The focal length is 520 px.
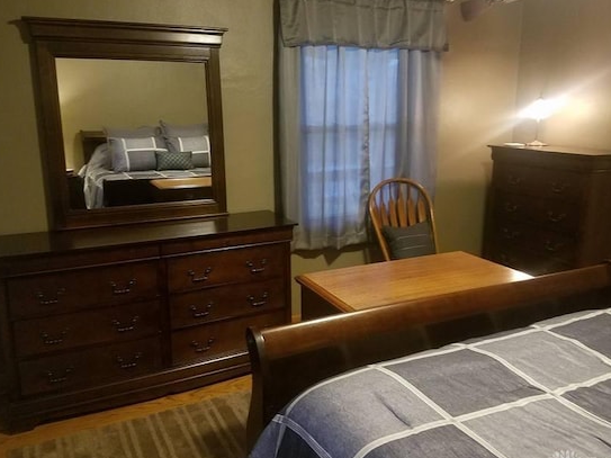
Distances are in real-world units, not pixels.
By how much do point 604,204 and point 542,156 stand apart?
45 cm

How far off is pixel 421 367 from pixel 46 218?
2.11m

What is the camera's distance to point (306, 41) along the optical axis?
297 cm

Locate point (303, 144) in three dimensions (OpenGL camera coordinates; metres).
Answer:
(-0.01, 0.51, -3.13)

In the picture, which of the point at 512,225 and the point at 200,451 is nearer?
the point at 200,451

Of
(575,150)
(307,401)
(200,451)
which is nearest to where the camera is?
(307,401)

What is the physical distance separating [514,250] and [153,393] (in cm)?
245

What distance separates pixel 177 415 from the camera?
2479 millimetres

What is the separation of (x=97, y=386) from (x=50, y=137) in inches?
48.2

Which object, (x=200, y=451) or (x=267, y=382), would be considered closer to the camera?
(x=267, y=382)

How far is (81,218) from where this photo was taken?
2.71m

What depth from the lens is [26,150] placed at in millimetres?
2582

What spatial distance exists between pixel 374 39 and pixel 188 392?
229 cm

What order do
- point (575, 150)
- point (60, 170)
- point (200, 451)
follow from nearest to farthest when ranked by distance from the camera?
point (200, 451) < point (60, 170) < point (575, 150)

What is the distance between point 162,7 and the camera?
271 centimetres

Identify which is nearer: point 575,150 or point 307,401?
point 307,401

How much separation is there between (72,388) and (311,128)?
6.12 feet

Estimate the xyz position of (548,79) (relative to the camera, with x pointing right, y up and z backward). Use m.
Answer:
(1.71, 1.05, -3.54)

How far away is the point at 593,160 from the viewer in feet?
9.37

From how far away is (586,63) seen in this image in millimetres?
3267

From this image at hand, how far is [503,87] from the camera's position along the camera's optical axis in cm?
378

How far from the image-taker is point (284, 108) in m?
3.02

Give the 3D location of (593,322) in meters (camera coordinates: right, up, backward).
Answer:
(0.95, -0.31, -1.67)
